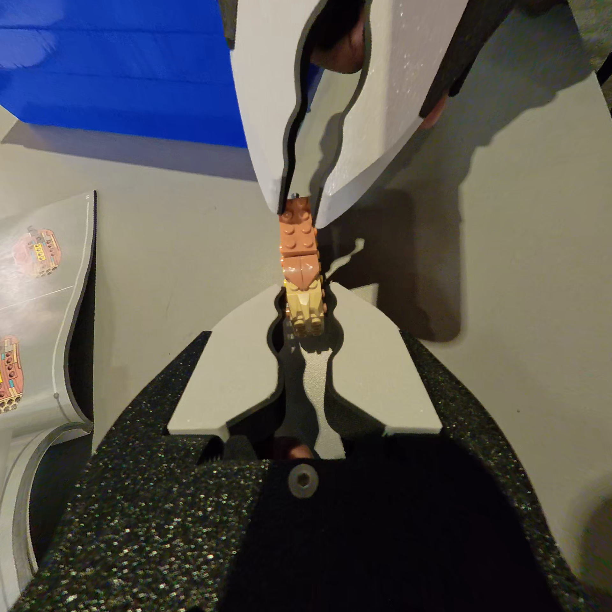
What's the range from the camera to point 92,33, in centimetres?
15.2cm.
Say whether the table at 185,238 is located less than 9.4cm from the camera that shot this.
No.
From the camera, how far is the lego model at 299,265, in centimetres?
11.7cm.
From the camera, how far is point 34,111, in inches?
9.4in.
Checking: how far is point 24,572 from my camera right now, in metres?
0.108m.
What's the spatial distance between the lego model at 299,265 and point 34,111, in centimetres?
32.2cm.
